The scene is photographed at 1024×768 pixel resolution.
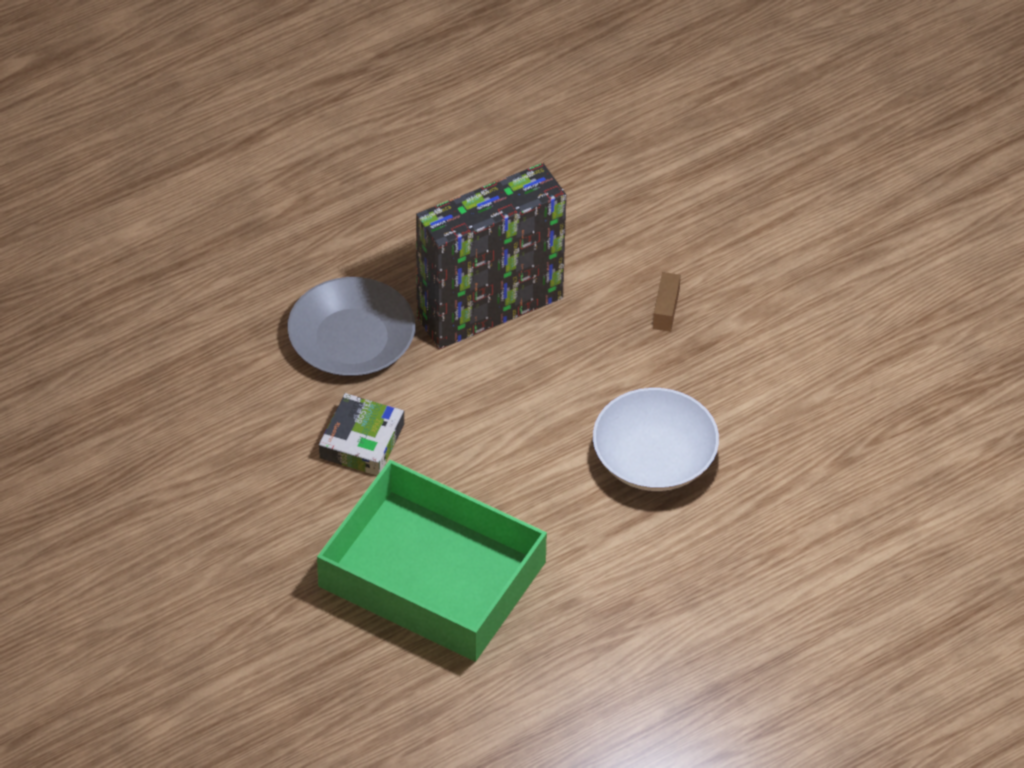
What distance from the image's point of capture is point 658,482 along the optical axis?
192.60 inches

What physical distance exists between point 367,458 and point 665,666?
451mm

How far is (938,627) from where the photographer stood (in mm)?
4769

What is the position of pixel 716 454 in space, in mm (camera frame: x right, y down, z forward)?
(247, 85, 4926)

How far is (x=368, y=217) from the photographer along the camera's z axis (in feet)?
16.916

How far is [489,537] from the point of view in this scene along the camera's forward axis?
15.877ft

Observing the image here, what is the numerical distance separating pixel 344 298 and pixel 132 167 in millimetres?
356

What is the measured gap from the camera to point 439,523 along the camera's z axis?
15.920 feet

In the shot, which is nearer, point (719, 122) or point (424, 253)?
point (424, 253)

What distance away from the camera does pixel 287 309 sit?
5060mm

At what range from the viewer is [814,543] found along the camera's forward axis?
4.844m

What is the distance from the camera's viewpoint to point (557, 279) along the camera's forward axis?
5040 millimetres

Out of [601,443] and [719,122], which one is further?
[719,122]

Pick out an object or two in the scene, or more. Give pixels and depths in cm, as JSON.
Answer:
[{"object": "bin", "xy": [432, 560], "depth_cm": 481.8}, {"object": "block", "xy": [666, 301], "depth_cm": 503.4}]

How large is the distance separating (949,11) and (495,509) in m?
1.061

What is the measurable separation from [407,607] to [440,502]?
17.0 cm

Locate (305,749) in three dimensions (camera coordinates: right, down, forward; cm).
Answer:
(-23.6, 41.8, 465.3)
